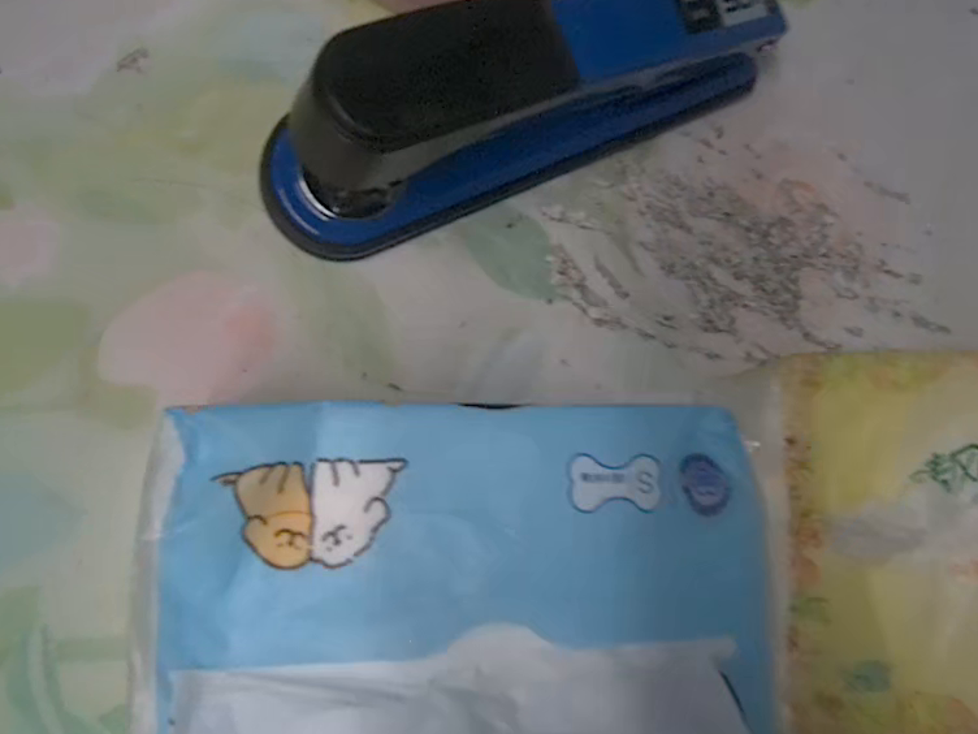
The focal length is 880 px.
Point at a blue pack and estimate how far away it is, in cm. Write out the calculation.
Position in the image: (362, 529)
Edge pixels: (155, 587), (767, 599)
Span in the image = sqrt((767 - 155)^2 + (599 - 587)^2) = 612 px
Actual span ≈ 13.7 cm
Distance from the camera = focal length * actual span / span in the image = 880 * 13.7 / 612 = 19.7 cm
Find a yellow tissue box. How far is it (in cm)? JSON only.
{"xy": [951, 458], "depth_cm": 24.3}
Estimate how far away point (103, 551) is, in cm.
21.6
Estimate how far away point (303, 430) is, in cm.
18.4
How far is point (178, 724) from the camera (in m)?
0.17
